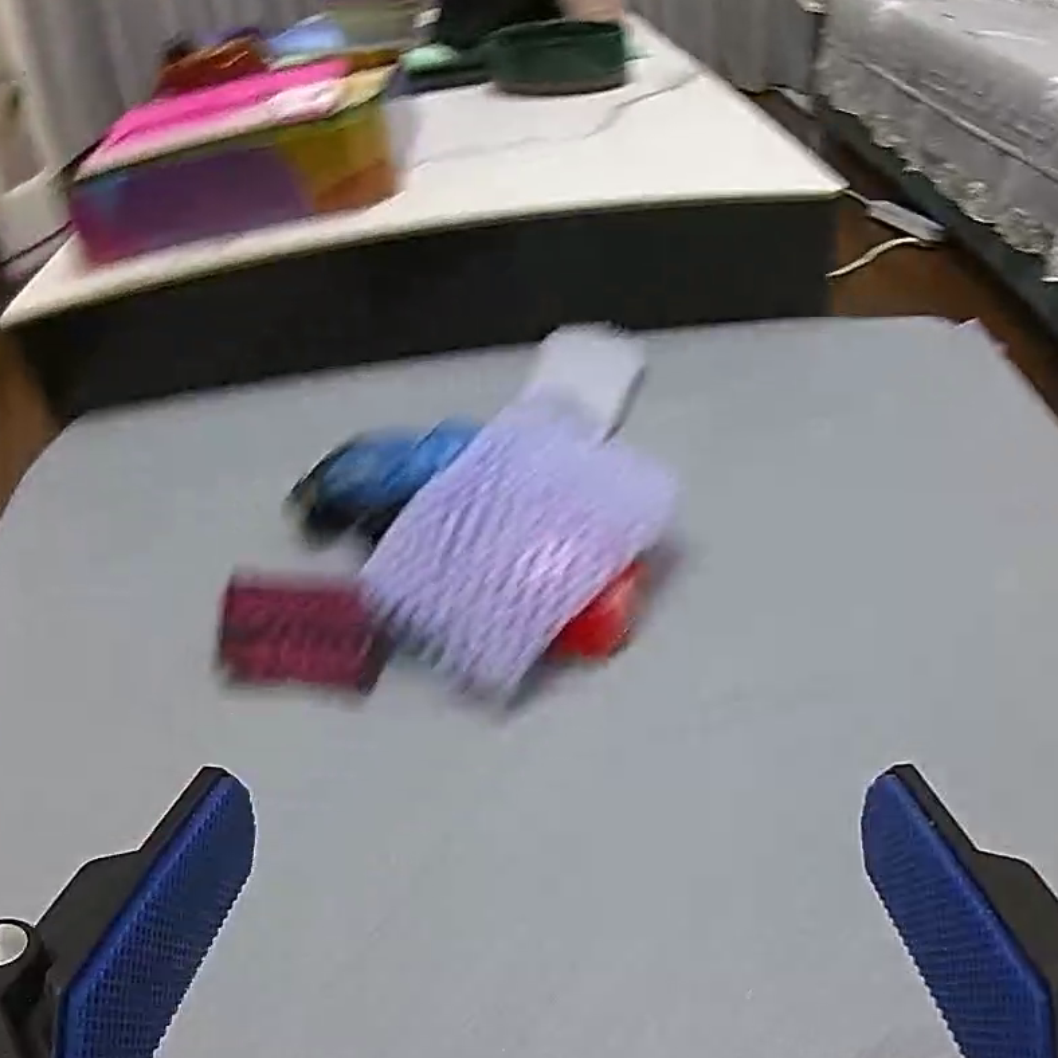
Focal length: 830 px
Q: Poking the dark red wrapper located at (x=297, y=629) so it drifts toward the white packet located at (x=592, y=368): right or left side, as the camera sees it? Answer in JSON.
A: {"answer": "left"}
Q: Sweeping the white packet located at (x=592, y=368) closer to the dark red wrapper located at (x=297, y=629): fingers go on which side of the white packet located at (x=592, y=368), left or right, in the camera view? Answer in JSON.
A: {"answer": "right"}
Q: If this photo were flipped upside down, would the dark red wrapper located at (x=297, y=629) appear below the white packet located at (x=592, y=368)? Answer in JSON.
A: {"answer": "no"}
